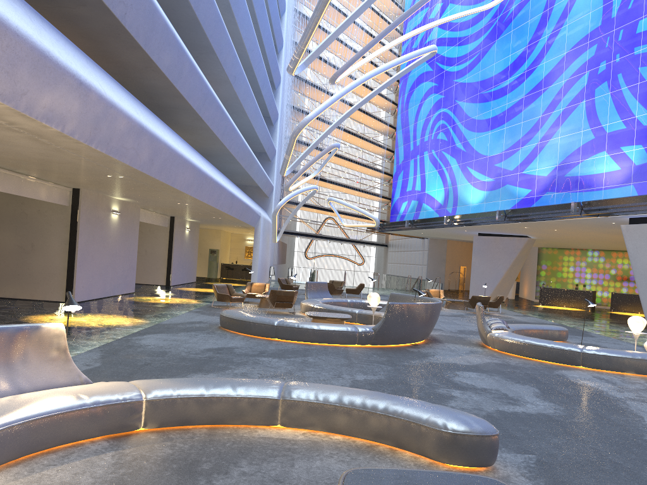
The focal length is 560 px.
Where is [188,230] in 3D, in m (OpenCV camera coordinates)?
(-7.31, -1.67, 30.34)

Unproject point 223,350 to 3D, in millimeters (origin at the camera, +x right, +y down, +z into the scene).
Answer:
(-1840, 1639, 10287)

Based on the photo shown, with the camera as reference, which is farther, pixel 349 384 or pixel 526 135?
pixel 526 135

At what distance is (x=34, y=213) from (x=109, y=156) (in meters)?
7.77

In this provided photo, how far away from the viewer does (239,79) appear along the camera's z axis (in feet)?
75.6

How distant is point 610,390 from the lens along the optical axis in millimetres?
9062

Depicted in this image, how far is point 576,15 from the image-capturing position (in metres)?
24.8

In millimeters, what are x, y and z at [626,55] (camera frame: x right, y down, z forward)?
(11896, -8107, 21988)

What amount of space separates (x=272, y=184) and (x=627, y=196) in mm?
23678

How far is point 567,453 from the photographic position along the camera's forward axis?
569 centimetres

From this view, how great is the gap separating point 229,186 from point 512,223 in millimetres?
14263

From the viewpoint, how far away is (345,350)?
447 inches

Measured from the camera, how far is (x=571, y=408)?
7619 mm

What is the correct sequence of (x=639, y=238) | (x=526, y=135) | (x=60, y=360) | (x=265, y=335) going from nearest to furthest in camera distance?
(x=60, y=360), (x=265, y=335), (x=639, y=238), (x=526, y=135)

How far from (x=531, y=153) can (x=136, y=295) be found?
1929 cm

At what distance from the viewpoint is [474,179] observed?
104 feet

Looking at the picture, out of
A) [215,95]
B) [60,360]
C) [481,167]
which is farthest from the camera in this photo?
[481,167]

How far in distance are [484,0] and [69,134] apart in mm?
29693

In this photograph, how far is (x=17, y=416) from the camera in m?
4.45

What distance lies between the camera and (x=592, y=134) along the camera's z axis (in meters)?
23.4

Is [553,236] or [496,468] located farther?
[553,236]

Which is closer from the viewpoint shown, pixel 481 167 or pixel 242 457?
pixel 242 457

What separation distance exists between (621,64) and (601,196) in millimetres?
5224
